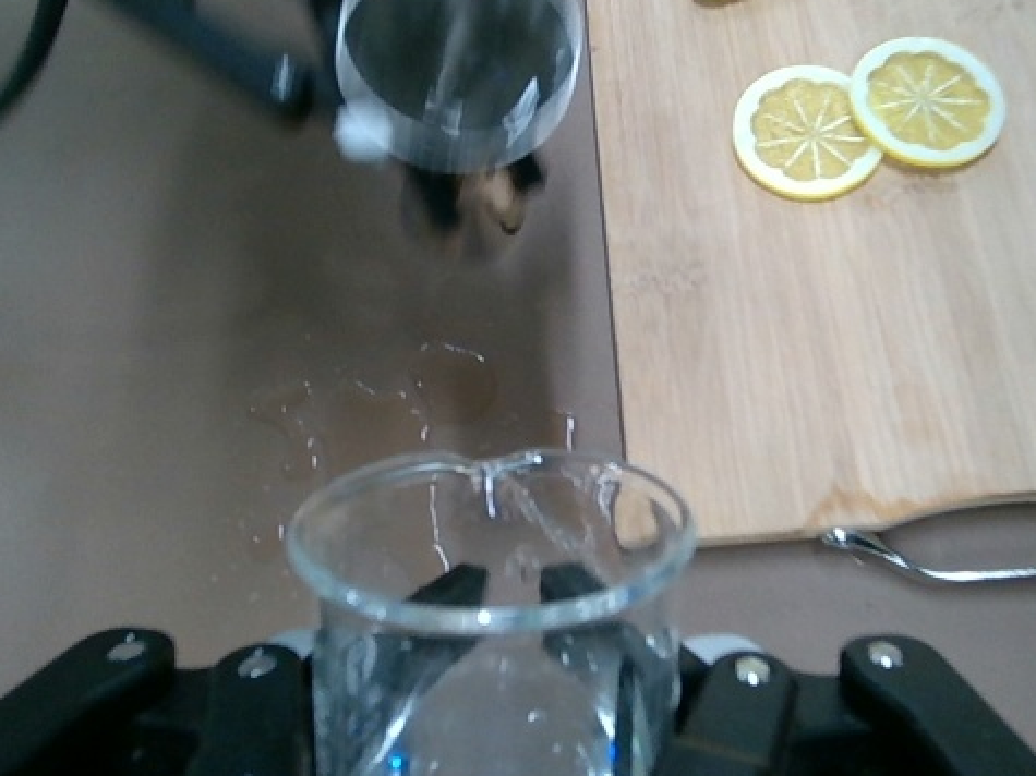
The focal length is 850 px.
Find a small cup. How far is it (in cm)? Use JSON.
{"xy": [496, 650], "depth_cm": 10.6}
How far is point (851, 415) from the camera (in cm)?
27.9
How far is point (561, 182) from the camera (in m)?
0.353
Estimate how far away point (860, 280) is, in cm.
29.7
